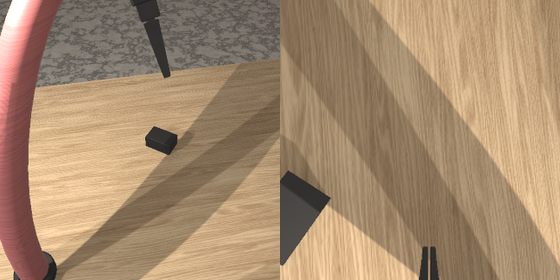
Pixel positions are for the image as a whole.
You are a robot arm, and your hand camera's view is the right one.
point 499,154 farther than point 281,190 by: 15.0 cm
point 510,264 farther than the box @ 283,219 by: 14.0 cm
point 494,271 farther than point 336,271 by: 7.7 cm
